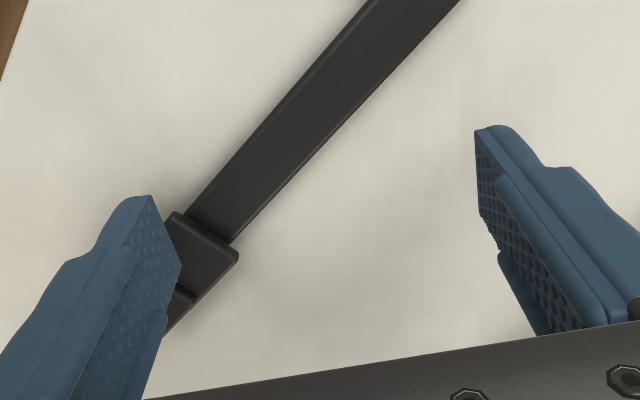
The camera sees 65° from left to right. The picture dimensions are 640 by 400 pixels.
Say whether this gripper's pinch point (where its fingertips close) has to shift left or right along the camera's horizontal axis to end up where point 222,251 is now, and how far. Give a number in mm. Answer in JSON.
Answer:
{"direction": "left", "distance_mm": 35}

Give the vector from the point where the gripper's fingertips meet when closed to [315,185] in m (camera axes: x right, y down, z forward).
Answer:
(-0.001, -0.006, 0.031)

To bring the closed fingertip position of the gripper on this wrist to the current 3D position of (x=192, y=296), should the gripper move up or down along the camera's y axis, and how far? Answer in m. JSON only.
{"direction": "down", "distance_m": 0.035}

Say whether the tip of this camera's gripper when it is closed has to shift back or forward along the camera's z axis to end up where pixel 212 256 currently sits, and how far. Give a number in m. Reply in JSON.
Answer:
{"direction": "forward", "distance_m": 0.030}

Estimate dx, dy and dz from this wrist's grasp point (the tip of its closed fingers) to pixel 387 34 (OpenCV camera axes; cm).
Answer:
(2.1, -5.1, 0.0)

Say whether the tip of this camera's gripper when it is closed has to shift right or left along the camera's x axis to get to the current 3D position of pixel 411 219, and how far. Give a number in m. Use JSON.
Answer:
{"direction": "right", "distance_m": 0.035}

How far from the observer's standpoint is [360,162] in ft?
0.59

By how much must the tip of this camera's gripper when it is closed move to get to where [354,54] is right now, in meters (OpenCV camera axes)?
(0.011, -0.046, 0.003)

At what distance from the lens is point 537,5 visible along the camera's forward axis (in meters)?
0.15

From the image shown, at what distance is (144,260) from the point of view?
0.14 meters

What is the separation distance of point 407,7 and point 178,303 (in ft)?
0.42

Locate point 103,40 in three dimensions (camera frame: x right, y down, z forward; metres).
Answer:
(-0.067, -0.050, 0.158)

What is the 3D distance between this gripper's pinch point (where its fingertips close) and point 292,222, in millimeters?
41

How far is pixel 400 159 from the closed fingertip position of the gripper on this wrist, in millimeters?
42

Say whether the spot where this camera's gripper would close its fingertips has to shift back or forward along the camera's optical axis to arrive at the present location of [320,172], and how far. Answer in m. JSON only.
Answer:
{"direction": "forward", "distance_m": 0.028}

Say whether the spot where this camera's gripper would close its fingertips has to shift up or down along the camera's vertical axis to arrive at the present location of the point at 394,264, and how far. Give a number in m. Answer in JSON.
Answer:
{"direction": "down", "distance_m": 0.025}

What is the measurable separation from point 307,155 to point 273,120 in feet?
0.06

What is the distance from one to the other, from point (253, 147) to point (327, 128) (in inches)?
1.01

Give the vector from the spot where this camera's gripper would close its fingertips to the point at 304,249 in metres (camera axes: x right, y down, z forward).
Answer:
(-0.005, 0.019, 0.045)

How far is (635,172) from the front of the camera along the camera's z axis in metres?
0.18
